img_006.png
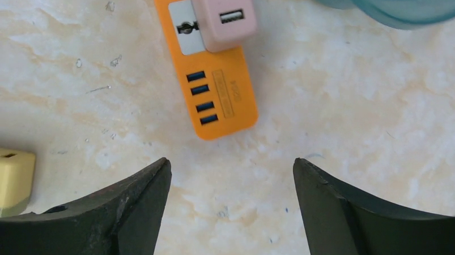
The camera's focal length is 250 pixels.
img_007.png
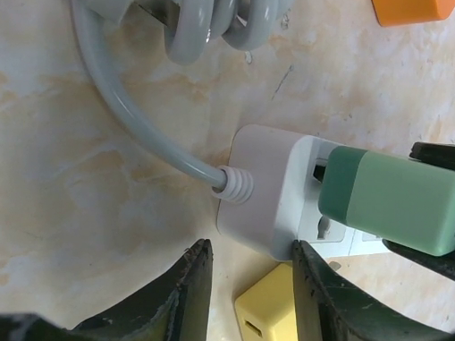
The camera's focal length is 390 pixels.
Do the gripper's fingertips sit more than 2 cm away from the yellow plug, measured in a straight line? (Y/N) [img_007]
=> Y
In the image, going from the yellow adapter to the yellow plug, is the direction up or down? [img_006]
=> down
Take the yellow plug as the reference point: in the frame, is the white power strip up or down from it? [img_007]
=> up
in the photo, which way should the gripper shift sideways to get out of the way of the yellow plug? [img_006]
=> right
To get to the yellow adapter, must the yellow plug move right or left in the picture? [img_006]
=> right
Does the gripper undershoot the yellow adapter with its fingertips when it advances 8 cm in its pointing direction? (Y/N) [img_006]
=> N
